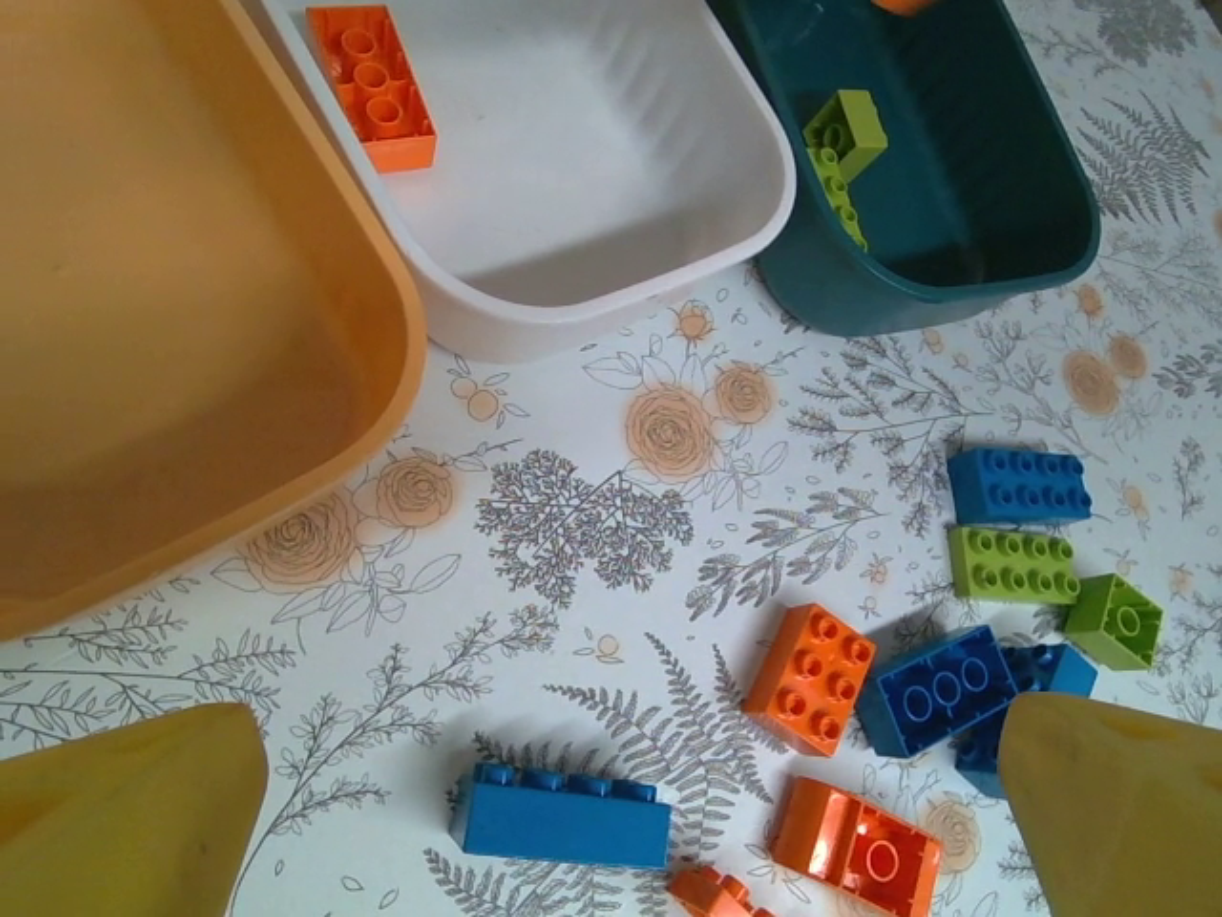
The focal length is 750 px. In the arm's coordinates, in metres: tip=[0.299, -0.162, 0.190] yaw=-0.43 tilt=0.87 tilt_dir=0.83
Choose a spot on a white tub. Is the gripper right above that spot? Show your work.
White tub: pixel (573, 191)
Where the gripper would land: (455, 738)
Gap right in the picture ≈ 0.035 m
Gap up in the picture ≈ 0.225 m
Picture right, in the arm's axes = (cos(yaw), sin(yaw)) = (cos(-0.43), sin(-0.43)) = (0.909, -0.417)
Picture up, in the arm's axes = (-sin(yaw), cos(yaw)) = (0.417, 0.909)
Move = gap right · picture right + gap up · picture up = 0.035 · (0.909, -0.417) + 0.225 · (0.417, 0.909) = (0.126, 0.190) m
Target = tip + move = (0.299, -0.162) + (0.126, 0.190) = (0.425, 0.028) m
Distance to move = √(0.126² + 0.190²) = 0.228 m
Lined up (within 0.02 m)? 0.228 ≥ 0.02, so no
